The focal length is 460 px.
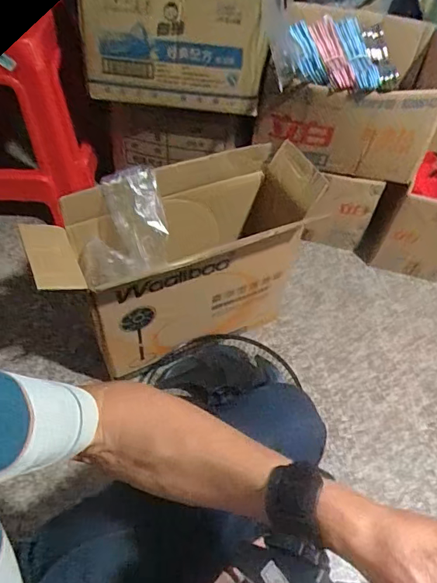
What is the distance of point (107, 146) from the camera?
1.171m

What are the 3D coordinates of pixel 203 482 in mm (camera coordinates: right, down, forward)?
(-11, 143, 347)

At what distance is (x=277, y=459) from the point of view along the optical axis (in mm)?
333

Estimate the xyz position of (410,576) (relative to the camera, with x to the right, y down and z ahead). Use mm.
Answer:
(108, 160, 261)

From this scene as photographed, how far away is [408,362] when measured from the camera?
108.7 cm

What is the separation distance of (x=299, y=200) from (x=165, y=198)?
0.839ft

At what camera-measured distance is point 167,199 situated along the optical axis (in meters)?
0.874

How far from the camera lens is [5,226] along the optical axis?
3.986 ft

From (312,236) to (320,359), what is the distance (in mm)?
359

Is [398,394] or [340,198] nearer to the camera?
[398,394]

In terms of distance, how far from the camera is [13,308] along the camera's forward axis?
111.4 centimetres

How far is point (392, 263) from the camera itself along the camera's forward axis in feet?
4.011

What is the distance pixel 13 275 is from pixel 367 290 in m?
0.888

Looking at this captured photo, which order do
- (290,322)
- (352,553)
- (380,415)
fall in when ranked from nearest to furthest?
(352,553), (380,415), (290,322)

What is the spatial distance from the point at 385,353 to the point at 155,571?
31.19 inches

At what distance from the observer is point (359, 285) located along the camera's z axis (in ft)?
3.986

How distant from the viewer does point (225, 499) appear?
34.9cm

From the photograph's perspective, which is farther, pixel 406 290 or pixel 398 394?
pixel 406 290

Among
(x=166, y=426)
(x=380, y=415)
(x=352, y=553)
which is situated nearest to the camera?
(x=352, y=553)

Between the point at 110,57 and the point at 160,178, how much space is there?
0.323 m

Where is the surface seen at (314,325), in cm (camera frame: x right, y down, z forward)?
(23.2, 8.1, 112.4)

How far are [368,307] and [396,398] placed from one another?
0.782 ft

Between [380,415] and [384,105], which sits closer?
[384,105]
